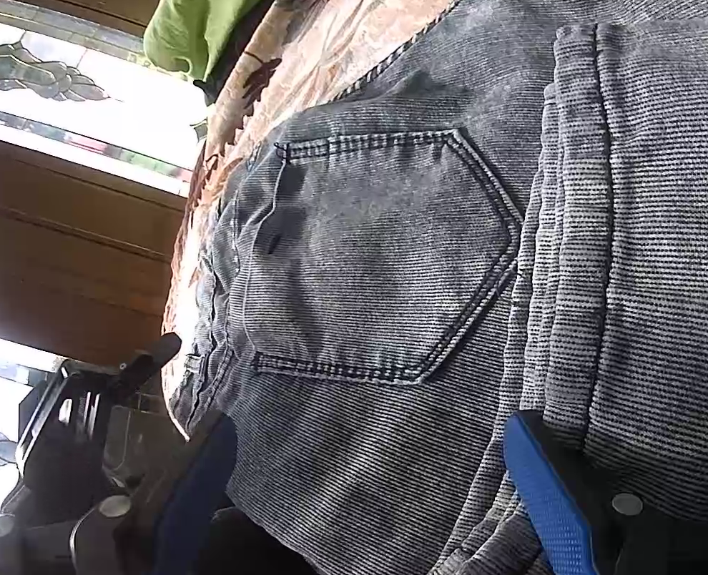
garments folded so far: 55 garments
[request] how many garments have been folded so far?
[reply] 55 garments
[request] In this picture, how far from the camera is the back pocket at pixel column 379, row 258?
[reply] roughly 6.6 inches
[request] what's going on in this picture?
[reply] a gripper with blue-padded fingers is over a pair of grey jeans lying on a patterned cloth, with a window and brown wood off to the left.
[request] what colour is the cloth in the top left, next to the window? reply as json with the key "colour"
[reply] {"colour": "green"}
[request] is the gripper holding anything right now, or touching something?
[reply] not holding anything, though it may be touching the jeans
